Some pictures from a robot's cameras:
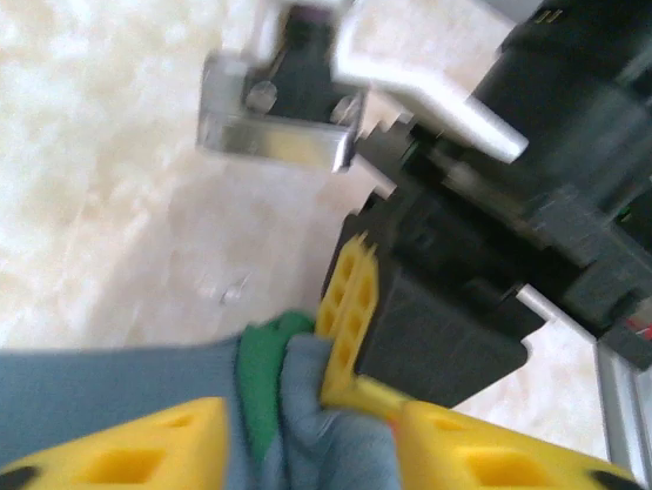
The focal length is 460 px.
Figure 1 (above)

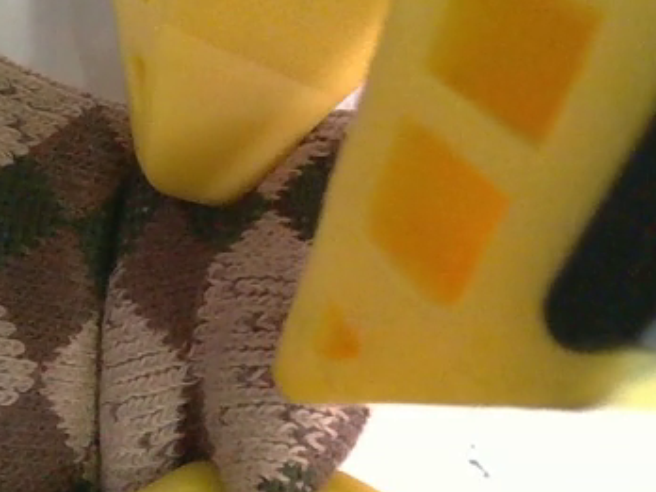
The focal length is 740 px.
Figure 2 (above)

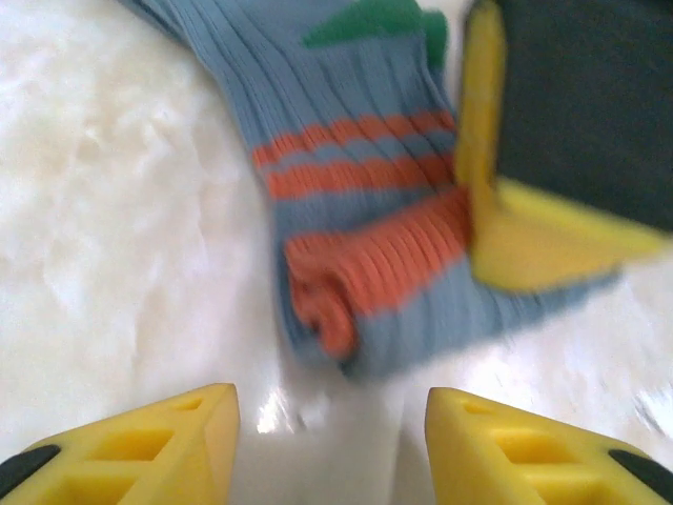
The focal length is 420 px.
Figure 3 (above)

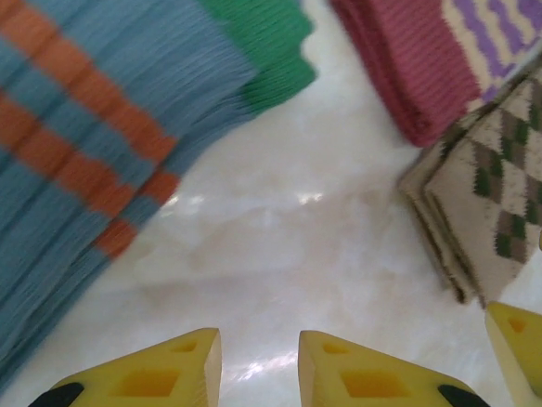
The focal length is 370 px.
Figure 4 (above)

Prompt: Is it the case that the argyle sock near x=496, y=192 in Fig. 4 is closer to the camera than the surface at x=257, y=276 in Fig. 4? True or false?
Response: False

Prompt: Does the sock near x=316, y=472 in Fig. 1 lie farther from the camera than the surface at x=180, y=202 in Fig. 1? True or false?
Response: False

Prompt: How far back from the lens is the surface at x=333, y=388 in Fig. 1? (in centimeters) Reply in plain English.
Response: The range from the camera to the surface at x=333, y=388 in Fig. 1 is 15.2 cm.

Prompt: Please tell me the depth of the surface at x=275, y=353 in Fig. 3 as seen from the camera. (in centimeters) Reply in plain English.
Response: Looking through the camera, the surface at x=275, y=353 in Fig. 3 is about 10.5 cm away.

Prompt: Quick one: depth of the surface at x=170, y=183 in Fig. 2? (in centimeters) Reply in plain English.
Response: The depth at the surface at x=170, y=183 in Fig. 2 is 9.3 cm.

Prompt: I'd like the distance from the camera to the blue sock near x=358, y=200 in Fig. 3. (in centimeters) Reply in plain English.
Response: The distance between the lens and the blue sock near x=358, y=200 in Fig. 3 is 11.2 cm.

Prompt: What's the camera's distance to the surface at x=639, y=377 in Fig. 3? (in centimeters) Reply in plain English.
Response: The distance between the lens and the surface at x=639, y=377 in Fig. 3 is 11.9 cm.

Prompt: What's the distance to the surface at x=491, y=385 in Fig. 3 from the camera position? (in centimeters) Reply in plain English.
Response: Measured from the camera, the surface at x=491, y=385 in Fig. 3 is 11.1 cm away.

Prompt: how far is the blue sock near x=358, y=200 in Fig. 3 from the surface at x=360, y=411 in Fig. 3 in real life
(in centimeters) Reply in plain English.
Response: From the surface at x=360, y=411 in Fig. 3 to the blue sock near x=358, y=200 in Fig. 3 it is 5.5 cm.

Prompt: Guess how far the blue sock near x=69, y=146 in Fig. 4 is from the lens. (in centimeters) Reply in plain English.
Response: Along the camera's viewing axis, the blue sock near x=69, y=146 in Fig. 4 is 9.2 cm out.

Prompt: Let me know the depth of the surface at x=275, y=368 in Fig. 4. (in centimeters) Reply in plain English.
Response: The surface at x=275, y=368 in Fig. 4 is at a depth of 13.7 cm.

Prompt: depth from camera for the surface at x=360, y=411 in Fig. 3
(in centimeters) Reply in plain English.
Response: The z-distance from the camera to the surface at x=360, y=411 in Fig. 3 is 10.2 cm.

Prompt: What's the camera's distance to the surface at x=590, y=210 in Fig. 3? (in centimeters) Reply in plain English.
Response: The depth at the surface at x=590, y=210 in Fig. 3 is 7.6 cm.

